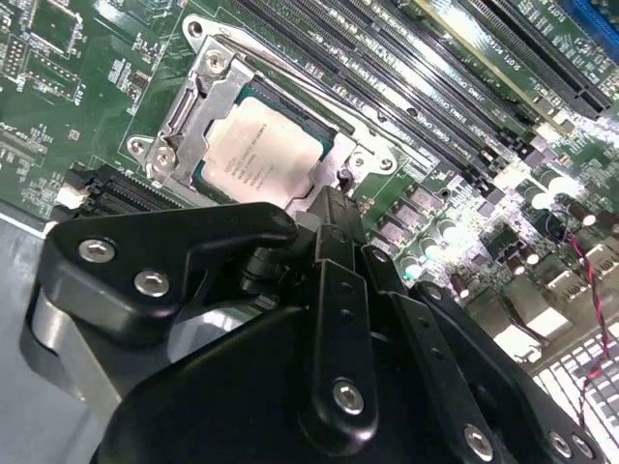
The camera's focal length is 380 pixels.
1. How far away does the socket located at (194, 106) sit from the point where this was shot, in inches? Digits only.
6.1
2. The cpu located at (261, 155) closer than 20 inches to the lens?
yes
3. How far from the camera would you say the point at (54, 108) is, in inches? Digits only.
6.3
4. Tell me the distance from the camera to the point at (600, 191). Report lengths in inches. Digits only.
7.0
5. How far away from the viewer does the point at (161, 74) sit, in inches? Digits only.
6.1
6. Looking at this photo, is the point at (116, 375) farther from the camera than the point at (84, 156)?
no
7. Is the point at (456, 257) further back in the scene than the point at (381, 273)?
yes
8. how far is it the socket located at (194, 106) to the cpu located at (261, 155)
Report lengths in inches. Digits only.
1.3
